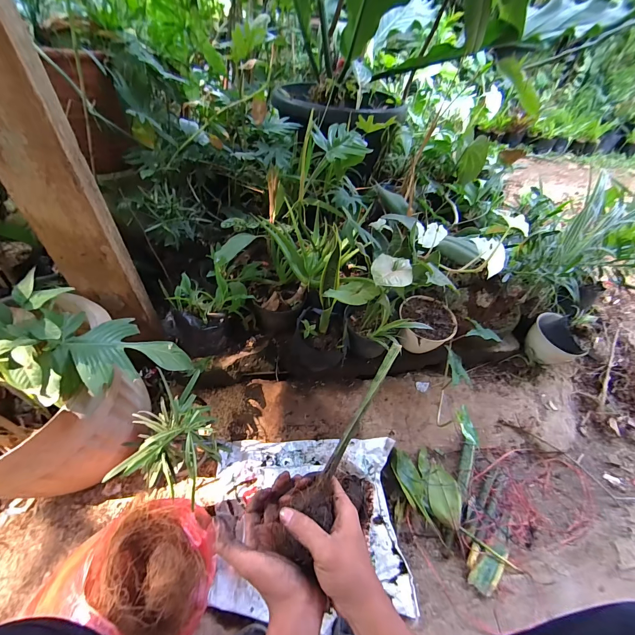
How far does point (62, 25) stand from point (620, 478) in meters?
1.756

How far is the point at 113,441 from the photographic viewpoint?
586 millimetres

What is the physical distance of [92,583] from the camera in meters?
0.391

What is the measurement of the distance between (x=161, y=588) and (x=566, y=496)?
34.80 inches

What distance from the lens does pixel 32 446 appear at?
1.485ft

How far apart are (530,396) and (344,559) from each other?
2.630ft

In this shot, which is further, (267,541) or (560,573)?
(560,573)

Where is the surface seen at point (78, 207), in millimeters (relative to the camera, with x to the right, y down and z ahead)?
(-418, -191, 549)

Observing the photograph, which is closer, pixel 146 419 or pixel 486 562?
pixel 146 419

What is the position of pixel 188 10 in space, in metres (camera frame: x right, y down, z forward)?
(-0.580, -1.384, 1.415)

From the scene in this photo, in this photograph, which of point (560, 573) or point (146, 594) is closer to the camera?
point (146, 594)

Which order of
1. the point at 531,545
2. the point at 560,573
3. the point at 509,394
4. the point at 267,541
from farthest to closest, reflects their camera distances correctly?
the point at 509,394, the point at 531,545, the point at 560,573, the point at 267,541

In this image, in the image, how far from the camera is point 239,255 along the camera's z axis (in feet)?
2.936

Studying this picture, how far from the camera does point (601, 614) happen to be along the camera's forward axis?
31.8 centimetres

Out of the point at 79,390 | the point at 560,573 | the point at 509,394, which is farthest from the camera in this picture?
the point at 509,394

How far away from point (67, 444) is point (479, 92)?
5.415 ft

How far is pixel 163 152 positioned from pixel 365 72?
0.679m

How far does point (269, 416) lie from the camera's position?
769 millimetres

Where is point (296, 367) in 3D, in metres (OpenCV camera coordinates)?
(-0.055, 0.130, 0.819)

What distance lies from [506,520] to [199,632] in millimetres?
642

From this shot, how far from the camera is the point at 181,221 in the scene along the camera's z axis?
0.813 meters

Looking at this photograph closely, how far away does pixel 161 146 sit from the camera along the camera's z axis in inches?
32.83

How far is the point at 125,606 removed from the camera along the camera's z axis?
39.2 cm
